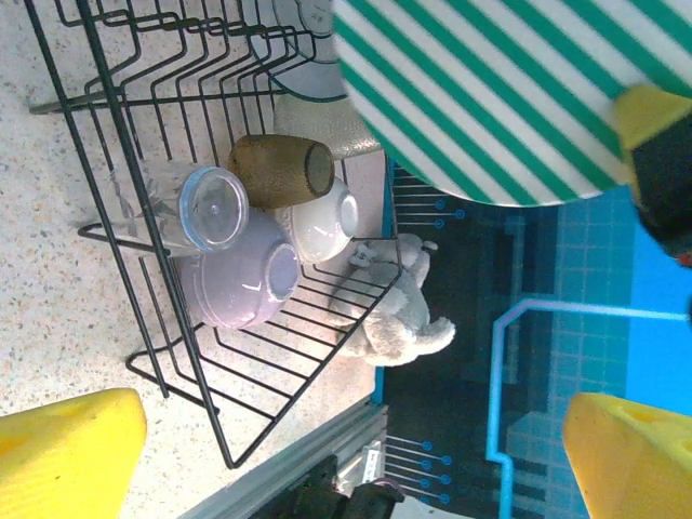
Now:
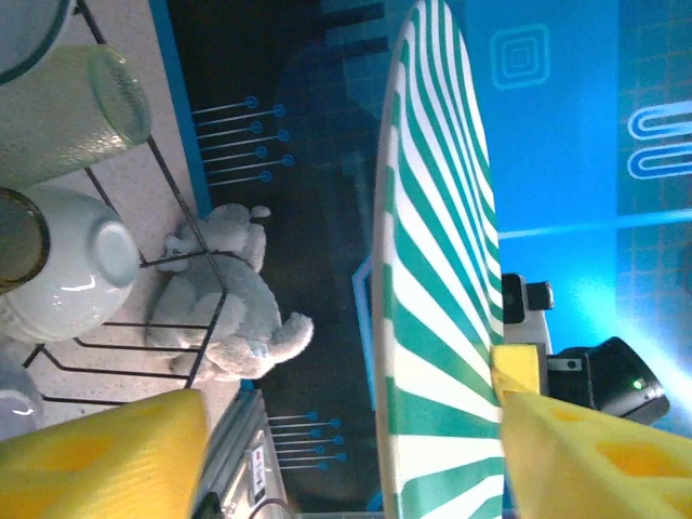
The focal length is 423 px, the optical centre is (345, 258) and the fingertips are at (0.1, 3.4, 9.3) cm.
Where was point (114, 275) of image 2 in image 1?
[345, 228]
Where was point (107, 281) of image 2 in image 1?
[342, 230]
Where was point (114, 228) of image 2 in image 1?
[350, 200]
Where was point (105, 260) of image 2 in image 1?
[342, 216]
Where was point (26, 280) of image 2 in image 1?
[317, 195]
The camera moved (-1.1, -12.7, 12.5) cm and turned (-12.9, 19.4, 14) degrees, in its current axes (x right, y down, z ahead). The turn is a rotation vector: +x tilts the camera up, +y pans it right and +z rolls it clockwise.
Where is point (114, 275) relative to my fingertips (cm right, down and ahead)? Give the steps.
Same point in image 1: (345, 228)
Lens distortion: small
Without the rotation = (345, 228) rotated by (12.9, -19.4, -14) degrees = (173, 144)
Parallax in y = 144 - 275 = -131 px
Pixels from centre = 144 - 258 = -114 px
Depth = (focal length × move down - pixels from centre × move ahead) / parallax = (423 × (-12.7) - (-114) × 12.5) / (-131) = (-5372.1 - (-1425)) / (-131) = -3947.1 / (-131) = 30.1 cm
Right of the camera ≈ -16.6 cm
Down from the camera ≈ 1.2 cm
Offset = (right, down, depth) - fingertips = (-16.6, 1.2, 30.1) - (0.1, 3.4, 9.3) = (-16.7, -2.2, 20.8) cm
Between the fingers? no
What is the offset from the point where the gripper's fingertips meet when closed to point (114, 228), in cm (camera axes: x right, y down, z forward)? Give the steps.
Same point in image 1: (350, 200)
Lens distortion: small
Without the rotation = (350, 200) rotated by (12.9, -19.4, -14) degrees = (169, 111)
Parallax in y = 111 - 228 = -117 px
Pixels from centre = 111 - 258 = -147 px
Depth = (focal length × move down - pixels from centre × move ahead) / parallax = (423 × (-12.7) - (-147) × 12.5) / (-117) = (-5372.1 - (-1837.5)) / (-117) = -3534.6 / (-117) = 30.2 cm
Right of the camera ≈ -16.7 cm
Down from the camera ≈ -2.2 cm
Offset = (right, down, depth) - fingertips = (-16.7, -2.2, 30.2) - (0.1, 3.4, 9.3) = (-16.8, -5.6, 20.9) cm
Between the fingers? no
